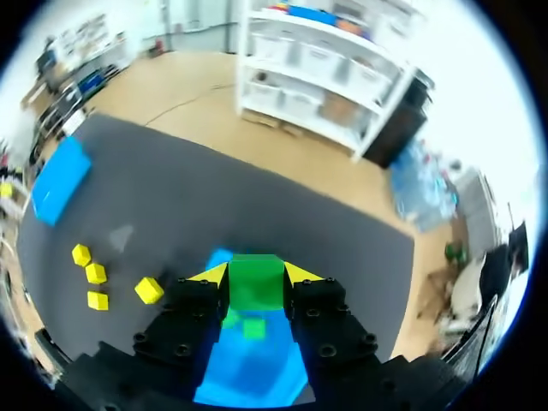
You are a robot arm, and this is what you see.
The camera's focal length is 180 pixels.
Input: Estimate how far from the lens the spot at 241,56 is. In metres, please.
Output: It's roughly 0.999 metres from the lens.
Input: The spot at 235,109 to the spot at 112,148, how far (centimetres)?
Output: Just about 138.0 centimetres.
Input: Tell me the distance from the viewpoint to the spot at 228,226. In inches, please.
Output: I'd say 11.5 inches.
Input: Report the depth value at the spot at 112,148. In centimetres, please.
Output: It's 35.3 centimetres away.
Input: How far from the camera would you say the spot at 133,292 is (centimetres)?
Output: It's roughly 21.8 centimetres from the lens.
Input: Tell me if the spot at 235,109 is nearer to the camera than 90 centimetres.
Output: No.
